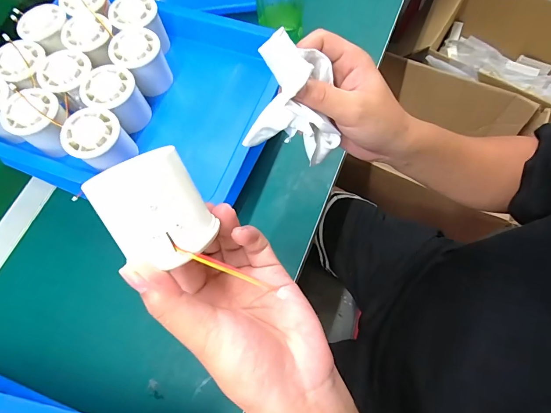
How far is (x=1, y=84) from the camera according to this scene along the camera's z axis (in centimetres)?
36.4

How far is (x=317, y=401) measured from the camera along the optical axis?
0.193 metres

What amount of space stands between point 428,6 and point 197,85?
1.101 meters

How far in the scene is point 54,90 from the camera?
1.185ft

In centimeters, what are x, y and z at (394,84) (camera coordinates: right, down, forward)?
(33.6, -34.4, 89.6)

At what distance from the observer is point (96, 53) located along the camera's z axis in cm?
38.1

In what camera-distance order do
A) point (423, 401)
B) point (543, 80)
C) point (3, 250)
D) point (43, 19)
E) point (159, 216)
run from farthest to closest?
point (543, 80), point (3, 250), point (43, 19), point (423, 401), point (159, 216)

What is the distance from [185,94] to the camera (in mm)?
433

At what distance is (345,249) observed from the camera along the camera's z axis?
61.6 centimetres

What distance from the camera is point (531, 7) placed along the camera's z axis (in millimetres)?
998

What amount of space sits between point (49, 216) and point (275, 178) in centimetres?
30.0

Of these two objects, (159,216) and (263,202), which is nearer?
(159,216)

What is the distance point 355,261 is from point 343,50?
16.92 inches

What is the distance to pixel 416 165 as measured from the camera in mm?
313

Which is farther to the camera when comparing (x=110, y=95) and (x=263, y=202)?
(x=263, y=202)

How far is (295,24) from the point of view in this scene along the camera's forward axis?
458 millimetres

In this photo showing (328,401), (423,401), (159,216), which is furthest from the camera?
(423,401)

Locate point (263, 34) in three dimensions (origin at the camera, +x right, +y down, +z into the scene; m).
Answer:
(-0.014, -0.212, 0.401)

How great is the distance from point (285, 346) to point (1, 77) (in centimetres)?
41.5

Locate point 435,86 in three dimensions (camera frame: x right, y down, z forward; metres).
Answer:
(0.423, -0.316, 0.833)

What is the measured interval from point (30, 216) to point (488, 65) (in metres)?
1.343

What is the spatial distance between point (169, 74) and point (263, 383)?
37.2 centimetres

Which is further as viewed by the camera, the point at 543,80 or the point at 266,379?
the point at 543,80
